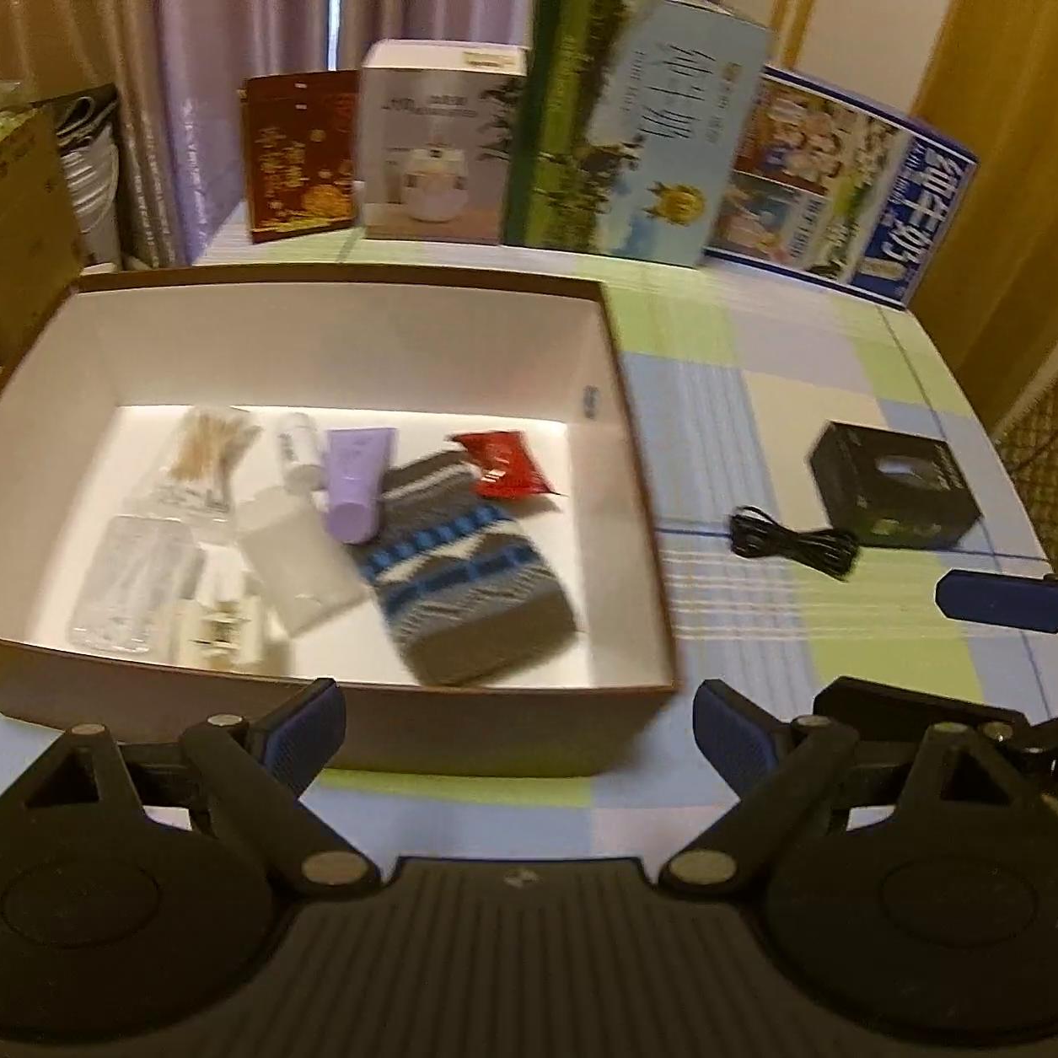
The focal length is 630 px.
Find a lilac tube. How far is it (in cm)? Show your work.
Pixel: (356, 454)
Edges: (325, 483), (380, 486)
Apparent size = sqrt((380 - 325)**2 + (486 - 483)**2) = 55 px
Physical size ~ 3.0 cm
Distance = focal length * physical size / apparent size = 630 * 3.0 / 55 = 34.4 cm
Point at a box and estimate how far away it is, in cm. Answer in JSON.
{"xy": [440, 104], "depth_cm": 43.8}
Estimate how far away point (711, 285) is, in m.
0.578
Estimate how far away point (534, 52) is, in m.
0.399
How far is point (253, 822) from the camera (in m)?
0.067
